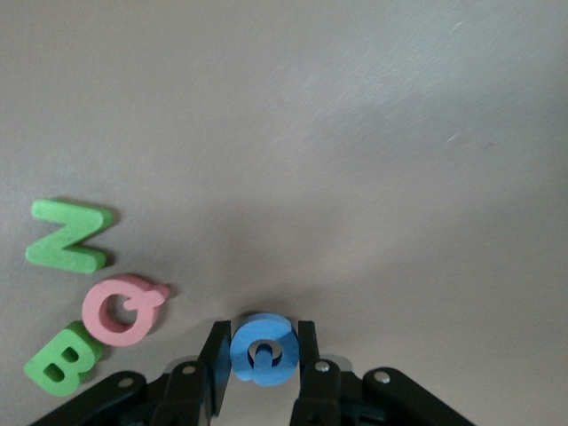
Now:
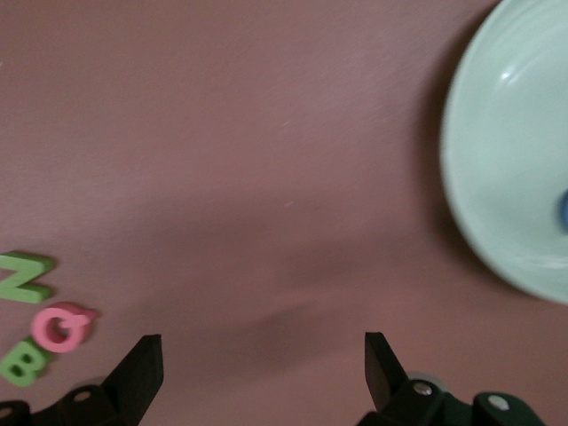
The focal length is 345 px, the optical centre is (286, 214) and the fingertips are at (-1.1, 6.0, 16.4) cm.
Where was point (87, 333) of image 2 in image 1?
[158, 318]
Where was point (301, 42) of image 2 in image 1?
out of view
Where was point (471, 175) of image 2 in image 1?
out of view
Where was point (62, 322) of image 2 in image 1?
[125, 302]
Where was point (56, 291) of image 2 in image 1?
[115, 257]
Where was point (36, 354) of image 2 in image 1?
[84, 348]
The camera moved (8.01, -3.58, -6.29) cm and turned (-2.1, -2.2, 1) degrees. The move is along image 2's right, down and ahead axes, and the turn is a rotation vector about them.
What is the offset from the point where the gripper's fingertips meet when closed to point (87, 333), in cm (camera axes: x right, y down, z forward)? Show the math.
Match in image 1: (158, 318)
Lens distortion: small
With the camera's turn undone = (158, 318) rotated by (2.1, 2.2, -1) degrees = (176, 305)
Parallax in x = 176 - 87 = 89 px
Pixels from centre = 176 - 286 = -110 px
Depth = (focal length * move right - pixels from centre * move ahead) / parallax = (345 * 8.01 - (-110) * (-6.29)) / 89 = (2763.45 - 691.9) / 89 = 2071.55 / 89 = 23.3 cm
Right of the camera ≈ -13.6 cm
Down from the camera ≈ 8.1 cm
Offset = (right, down, depth) - fingertips = (-13.6, 8.1, 23.3) - (-1.1, 6.0, 16.4) = (-12.5, 2.1, 6.9) cm
Is that point where the fingertips would close? no
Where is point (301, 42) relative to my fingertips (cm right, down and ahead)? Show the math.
Match in image 1: out of view, so can't triangulate
Depth ≈ 20.3 cm
Right of the camera = (x - centre x) * depth / focal length = (301 - 286) * 20.3 / 345 = 0.9 cm
Down from the camera = (y - centre y) * depth / focal length = (42 - 214) * 20.3 / 345 = -10.1 cm
Offset = (right, down, depth) - fingertips = (0.9, -10.1, 20.3) - (-1.1, 6.0, 16.4) = (2.0, -16.1, 3.9) cm
Is that point where the fingertips would close? no
